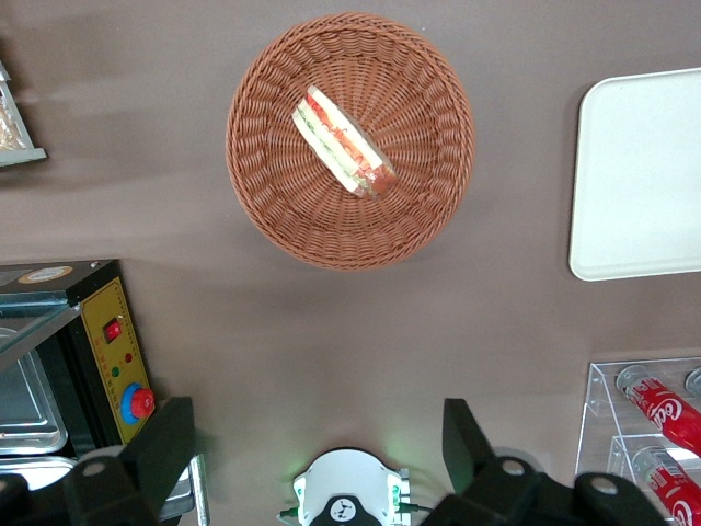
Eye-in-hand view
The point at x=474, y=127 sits 21.2in from the camera.
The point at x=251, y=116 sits 19.9in from the camera.
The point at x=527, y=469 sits 4.0in from the camera.
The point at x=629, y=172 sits 21.8in from the camera.
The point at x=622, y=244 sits 23.2in from the camera.
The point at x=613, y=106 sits 20.7in from the camera.
